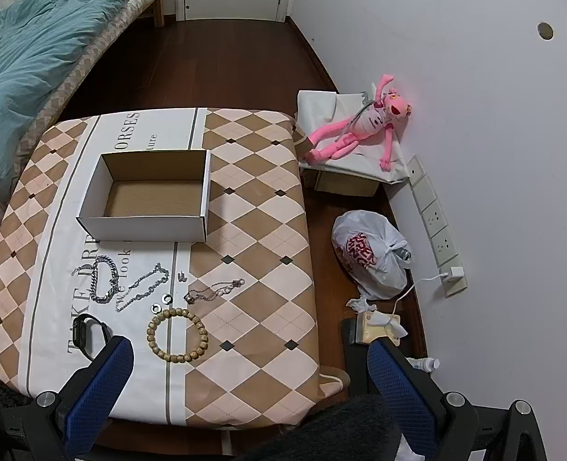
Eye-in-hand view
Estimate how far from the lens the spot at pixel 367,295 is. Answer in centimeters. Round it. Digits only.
86

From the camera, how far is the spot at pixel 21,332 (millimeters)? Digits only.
259

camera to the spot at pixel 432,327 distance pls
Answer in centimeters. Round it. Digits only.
74

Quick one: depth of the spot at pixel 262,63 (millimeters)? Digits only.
1547

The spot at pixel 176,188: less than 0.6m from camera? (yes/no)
yes

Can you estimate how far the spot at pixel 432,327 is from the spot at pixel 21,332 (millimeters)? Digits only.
996

